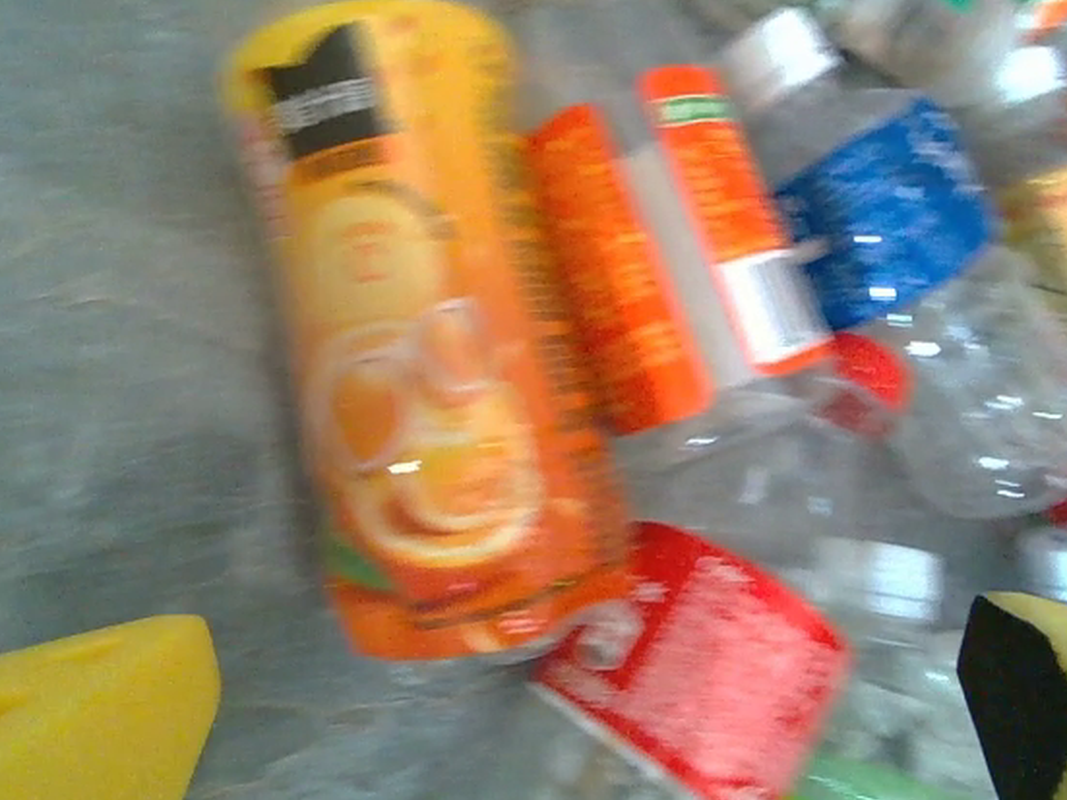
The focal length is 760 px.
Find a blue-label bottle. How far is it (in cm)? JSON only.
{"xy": [876, 204], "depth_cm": 20.3}
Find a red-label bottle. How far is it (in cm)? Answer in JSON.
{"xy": [709, 682], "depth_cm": 15.4}
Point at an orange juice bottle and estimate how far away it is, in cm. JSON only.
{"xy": [421, 430], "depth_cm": 13.6}
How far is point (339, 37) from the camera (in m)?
0.139
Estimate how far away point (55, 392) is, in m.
0.161
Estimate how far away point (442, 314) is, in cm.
13.9
